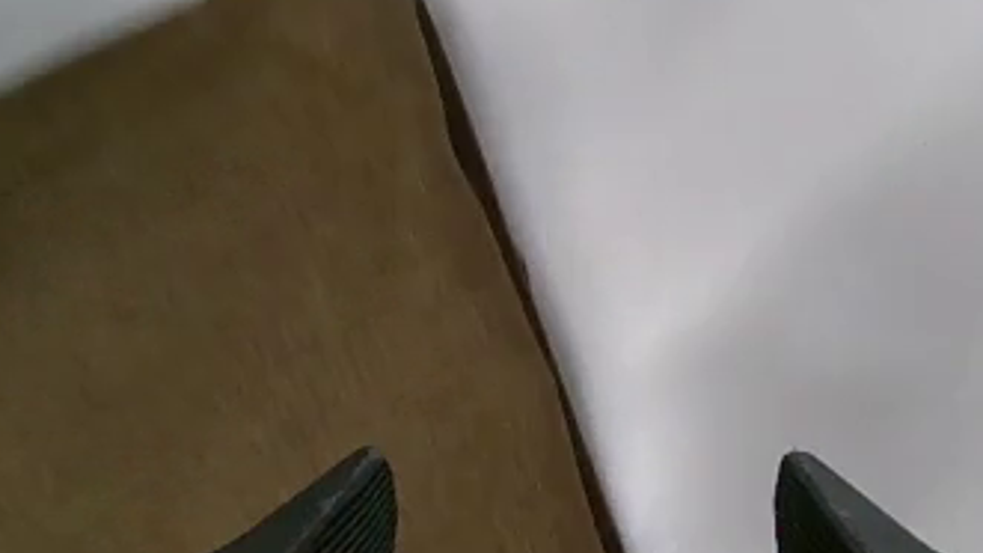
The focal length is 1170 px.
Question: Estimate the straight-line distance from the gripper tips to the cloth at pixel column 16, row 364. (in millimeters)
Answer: 195 mm

